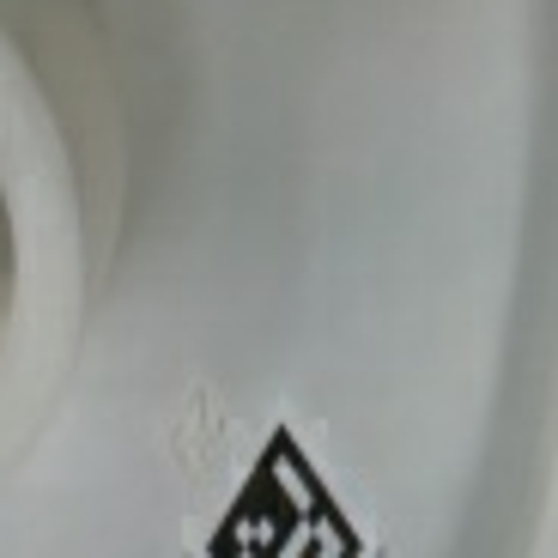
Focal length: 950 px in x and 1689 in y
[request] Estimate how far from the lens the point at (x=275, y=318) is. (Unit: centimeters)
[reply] The camera is 16.5 centimeters from the point at (x=275, y=318).
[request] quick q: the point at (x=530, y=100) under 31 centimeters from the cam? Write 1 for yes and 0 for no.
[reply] 1
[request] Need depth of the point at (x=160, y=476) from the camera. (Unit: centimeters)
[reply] Around 17.3 centimeters.
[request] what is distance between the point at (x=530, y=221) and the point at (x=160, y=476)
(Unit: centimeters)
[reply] That's roughly 7.0 centimeters.
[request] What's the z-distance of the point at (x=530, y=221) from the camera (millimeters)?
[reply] About 156 millimeters.
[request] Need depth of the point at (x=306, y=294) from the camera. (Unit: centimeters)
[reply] About 16.4 centimeters.
